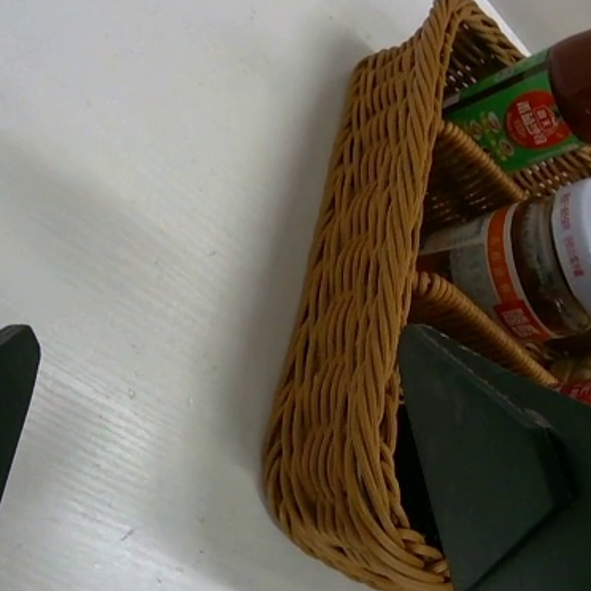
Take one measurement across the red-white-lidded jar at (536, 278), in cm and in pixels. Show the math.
Actual span: about 5.8 cm
Opposite edges: (511, 205), (557, 337)
Apparent span = sqrt((557 - 511)^2 + (337 - 205)^2) = 140 px
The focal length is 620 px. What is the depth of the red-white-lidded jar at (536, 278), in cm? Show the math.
Distance = focal length * actual span / apparent span = 620 * 5.8 / 140 = 25.7 cm
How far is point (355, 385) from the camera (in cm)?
21.1
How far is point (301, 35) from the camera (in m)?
0.33
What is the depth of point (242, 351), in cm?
24.9
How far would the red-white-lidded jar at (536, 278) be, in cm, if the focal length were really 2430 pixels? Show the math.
Distance = focal length * actual span / apparent span = 2430 * 5.8 / 140 = 100.7 cm
